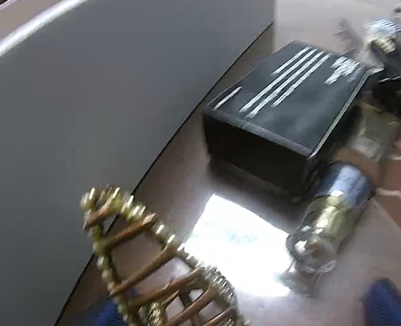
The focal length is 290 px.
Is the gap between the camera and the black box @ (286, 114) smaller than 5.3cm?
No.
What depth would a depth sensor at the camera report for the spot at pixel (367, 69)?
Around 15.4cm.
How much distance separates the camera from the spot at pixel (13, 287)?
Around 8.9cm.
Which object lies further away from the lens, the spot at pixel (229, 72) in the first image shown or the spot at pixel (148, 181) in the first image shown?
The spot at pixel (229, 72) in the first image shown.
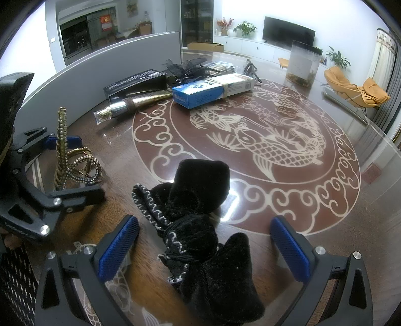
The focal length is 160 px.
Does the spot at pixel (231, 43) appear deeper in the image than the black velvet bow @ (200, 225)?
Yes.
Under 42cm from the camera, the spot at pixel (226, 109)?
Yes.
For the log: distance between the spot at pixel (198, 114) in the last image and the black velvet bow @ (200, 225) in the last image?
Around 15.6cm.
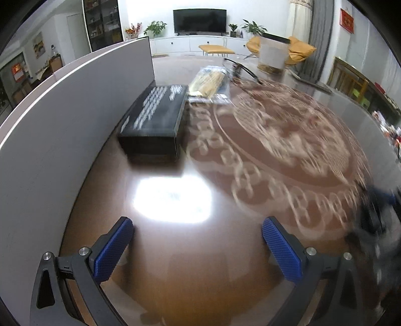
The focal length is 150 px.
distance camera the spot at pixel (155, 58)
Around 40.1cm.
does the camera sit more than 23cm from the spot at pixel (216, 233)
No.
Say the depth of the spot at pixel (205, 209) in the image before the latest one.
Around 8.4cm.
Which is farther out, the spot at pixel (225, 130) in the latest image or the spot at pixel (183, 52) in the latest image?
The spot at pixel (183, 52) in the latest image.
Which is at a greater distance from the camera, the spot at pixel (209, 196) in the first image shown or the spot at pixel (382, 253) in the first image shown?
The spot at pixel (209, 196) in the first image shown.
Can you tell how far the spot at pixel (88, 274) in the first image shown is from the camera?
Around 12.7cm.
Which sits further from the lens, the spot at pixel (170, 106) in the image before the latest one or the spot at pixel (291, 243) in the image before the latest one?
The spot at pixel (170, 106) in the image before the latest one.
